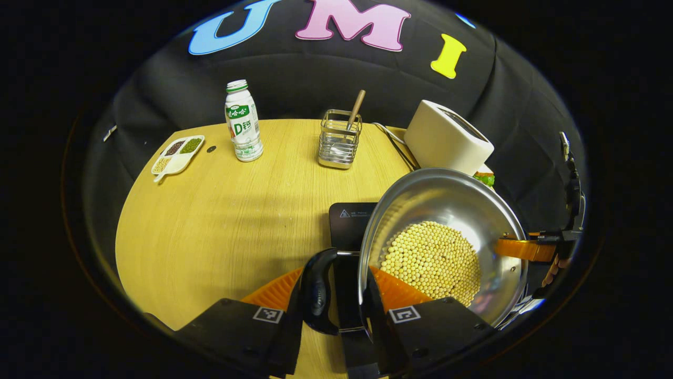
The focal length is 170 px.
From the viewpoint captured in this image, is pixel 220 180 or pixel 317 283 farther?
pixel 220 180

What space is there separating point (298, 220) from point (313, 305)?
184mm

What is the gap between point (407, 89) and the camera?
1.547ft

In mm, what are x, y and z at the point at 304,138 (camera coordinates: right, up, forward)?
(-81, 163, 418)

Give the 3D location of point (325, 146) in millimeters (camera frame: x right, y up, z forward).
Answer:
(-19, 106, 324)

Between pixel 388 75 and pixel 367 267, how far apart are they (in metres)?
0.63

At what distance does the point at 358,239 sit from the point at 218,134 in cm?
51.5

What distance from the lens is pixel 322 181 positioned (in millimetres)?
324

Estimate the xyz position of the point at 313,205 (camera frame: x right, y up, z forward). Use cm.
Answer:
(-3.8, -2.4, 28.5)

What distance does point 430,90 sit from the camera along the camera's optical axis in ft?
1.53

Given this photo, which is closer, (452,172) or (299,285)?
(299,285)

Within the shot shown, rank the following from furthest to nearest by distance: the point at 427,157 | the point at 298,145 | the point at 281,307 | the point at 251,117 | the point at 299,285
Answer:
the point at 298,145 → the point at 427,157 → the point at 251,117 → the point at 299,285 → the point at 281,307

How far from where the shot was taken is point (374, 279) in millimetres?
105

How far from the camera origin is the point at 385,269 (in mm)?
164

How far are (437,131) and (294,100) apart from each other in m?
0.46

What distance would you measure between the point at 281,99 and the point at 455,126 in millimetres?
523

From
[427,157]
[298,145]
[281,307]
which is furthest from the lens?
[298,145]

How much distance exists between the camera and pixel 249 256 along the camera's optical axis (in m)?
0.21

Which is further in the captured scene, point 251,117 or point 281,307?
point 251,117

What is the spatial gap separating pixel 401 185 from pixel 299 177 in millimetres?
213

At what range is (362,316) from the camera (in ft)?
0.26

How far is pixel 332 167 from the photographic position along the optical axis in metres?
0.35

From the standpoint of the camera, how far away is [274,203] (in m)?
0.28
